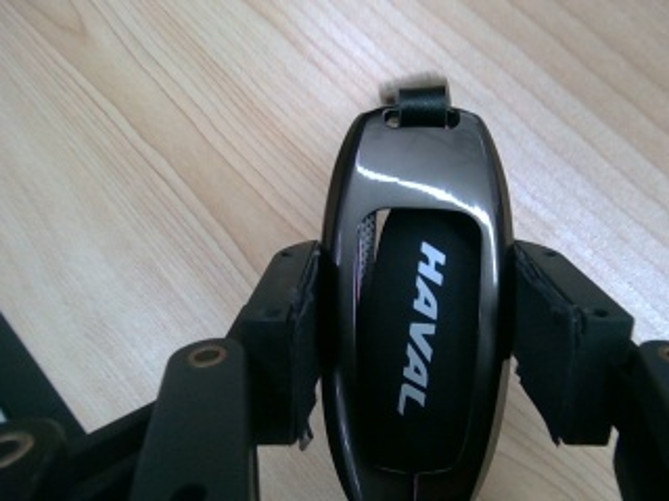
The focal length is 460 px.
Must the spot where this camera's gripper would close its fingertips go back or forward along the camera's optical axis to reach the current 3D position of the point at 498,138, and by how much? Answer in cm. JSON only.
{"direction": "forward", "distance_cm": 4.2}

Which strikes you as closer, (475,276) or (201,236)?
(475,276)

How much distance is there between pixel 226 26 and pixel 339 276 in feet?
0.47

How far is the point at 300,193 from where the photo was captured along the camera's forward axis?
0.17m

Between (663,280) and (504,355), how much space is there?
0.09 m

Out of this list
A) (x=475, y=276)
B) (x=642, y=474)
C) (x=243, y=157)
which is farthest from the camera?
(x=243, y=157)

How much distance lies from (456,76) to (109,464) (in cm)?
15.1

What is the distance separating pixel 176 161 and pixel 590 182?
5.95 inches

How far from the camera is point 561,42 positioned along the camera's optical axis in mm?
151

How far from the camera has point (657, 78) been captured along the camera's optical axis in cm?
14.2

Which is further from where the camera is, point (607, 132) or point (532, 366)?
point (607, 132)

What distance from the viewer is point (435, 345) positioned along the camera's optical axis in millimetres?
82

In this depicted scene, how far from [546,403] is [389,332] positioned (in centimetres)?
2.9

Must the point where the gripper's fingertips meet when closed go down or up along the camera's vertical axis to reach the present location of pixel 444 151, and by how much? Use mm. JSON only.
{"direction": "up", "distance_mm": 25}

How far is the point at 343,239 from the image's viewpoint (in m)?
0.08

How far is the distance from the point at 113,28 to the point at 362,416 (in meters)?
0.19

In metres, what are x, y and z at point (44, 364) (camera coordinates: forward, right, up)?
(0.186, -0.111, -0.044)

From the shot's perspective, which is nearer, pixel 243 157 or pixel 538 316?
pixel 538 316

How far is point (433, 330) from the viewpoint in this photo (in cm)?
8.2

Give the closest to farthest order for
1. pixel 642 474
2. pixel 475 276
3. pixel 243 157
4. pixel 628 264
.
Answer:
pixel 642 474
pixel 475 276
pixel 628 264
pixel 243 157

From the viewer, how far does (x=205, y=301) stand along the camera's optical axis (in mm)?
172

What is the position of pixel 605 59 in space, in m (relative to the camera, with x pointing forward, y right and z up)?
(0.147, 0.093, 0.066)

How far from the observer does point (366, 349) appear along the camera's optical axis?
84 mm

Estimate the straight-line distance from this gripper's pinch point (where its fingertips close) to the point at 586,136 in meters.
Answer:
0.09

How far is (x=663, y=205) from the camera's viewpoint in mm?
138

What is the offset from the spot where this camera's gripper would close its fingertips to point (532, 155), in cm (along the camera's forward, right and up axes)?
(3.8, 4.8, 3.9)

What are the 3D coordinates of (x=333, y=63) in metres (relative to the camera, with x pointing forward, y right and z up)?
(0.171, 0.000, 0.070)
